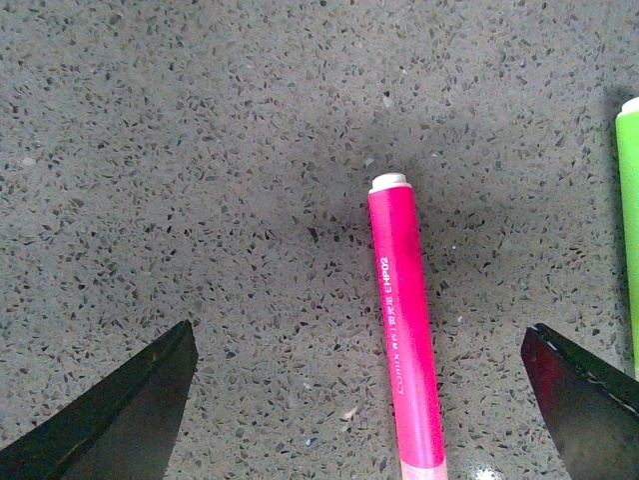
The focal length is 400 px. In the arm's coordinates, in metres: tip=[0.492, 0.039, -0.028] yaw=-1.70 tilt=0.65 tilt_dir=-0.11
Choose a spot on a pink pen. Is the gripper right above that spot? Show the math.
Pink pen: at (405, 330)
Spot straight below the gripper: (343, 323)
Error right in the picture: about 0.019 m
Error up in the picture: about -0.002 m
Picture right, in the arm's axes = (cos(yaw), sin(yaw)) = (cos(-1.70), sin(-1.70)) = (-0.129, -0.992)
Picture up, in the arm's axes = (-sin(yaw), cos(yaw)) = (0.992, -0.129)
Move = error right * picture right + error up * picture up = 0.019 * (-0.129, -0.992) + (-0.002) * (0.992, -0.129) = (-0.004, -0.019) m
Goal = tip + move = (0.492, 0.039) + (-0.004, -0.019) = (0.488, 0.020) m
Distance to move = sqrt((-0.004)^2 + (-0.019)^2) = 0.019 m
Lined up (within 0.02 m)? 0.019 < 0.02, so yes
